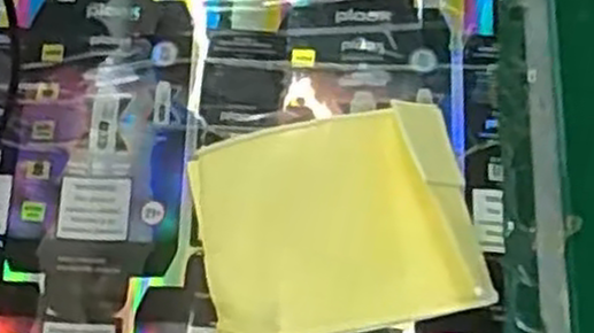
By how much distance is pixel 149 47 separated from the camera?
20.18 inches

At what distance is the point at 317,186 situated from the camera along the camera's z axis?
0.46m

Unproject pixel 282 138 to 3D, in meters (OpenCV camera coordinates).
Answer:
(-0.008, -0.015, 0.472)

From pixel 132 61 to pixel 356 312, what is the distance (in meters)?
0.20

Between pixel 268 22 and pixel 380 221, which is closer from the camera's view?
pixel 380 221

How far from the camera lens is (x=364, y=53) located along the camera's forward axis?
50.8 cm

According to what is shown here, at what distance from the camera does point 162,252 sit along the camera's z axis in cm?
47.4

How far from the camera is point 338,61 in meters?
0.51

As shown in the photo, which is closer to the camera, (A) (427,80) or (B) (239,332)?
(B) (239,332)

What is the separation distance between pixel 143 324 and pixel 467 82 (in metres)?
0.22

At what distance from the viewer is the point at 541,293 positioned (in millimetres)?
471

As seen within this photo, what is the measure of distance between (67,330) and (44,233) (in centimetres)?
5.5

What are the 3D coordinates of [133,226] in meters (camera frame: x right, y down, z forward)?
(-0.090, 0.033, 0.480)

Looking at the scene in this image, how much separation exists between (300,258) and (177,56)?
0.464 ft

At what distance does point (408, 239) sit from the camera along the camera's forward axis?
1.494 feet

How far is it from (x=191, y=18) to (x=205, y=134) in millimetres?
75

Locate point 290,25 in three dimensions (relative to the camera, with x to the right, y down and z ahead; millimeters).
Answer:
(-4, -82, 515)

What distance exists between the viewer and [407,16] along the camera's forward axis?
0.51 m

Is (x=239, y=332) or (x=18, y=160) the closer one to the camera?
(x=239, y=332)

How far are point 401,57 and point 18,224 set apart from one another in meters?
0.23

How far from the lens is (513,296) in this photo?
471 millimetres
